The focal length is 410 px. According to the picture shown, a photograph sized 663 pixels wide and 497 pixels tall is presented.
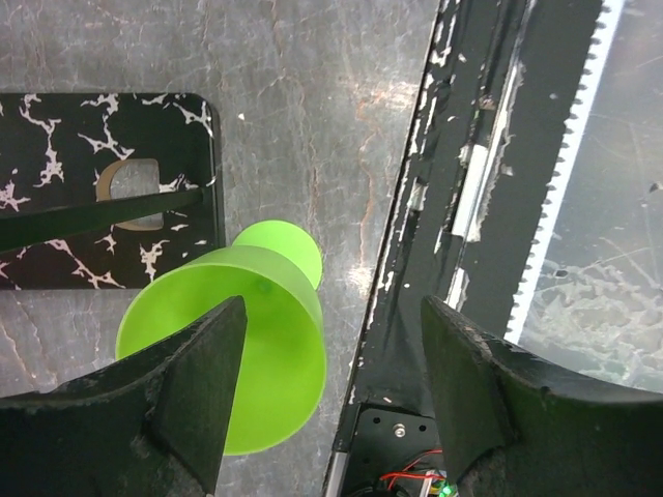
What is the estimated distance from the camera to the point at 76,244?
0.293 meters

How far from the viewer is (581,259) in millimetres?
324

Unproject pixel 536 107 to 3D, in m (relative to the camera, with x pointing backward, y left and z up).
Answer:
(-0.300, -0.148, 0.105)

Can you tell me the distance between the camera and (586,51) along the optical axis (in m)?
0.293

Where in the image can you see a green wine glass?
(248,352)

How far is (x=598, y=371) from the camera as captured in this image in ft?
1.130

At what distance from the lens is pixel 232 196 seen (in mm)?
309

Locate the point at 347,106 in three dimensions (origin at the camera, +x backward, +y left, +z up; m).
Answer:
(-0.299, -0.007, 0.105)

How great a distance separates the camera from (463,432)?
0.097 meters

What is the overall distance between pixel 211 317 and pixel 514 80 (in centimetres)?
28.5

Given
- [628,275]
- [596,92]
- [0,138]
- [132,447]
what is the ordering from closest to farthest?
1. [132,447]
2. [0,138]
3. [596,92]
4. [628,275]

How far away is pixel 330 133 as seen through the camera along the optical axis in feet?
0.992

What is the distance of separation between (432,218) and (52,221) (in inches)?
9.82

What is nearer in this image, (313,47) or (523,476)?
(523,476)

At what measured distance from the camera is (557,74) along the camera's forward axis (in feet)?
0.971

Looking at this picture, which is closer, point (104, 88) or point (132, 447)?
point (132, 447)

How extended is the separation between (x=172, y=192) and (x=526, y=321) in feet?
0.945

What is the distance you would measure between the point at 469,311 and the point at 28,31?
38.7 cm
